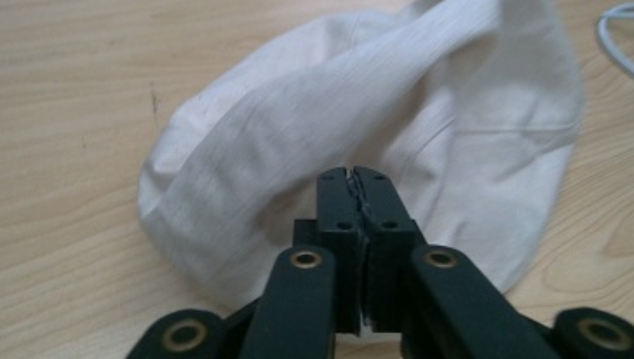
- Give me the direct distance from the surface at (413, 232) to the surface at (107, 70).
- around 25.2 cm
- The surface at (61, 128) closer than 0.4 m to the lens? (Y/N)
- Y
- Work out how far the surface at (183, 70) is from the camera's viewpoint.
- around 25.8 cm
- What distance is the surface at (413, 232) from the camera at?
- around 7.8 cm
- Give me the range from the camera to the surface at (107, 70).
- around 25.2 cm
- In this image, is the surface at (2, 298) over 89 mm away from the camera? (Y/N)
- Y
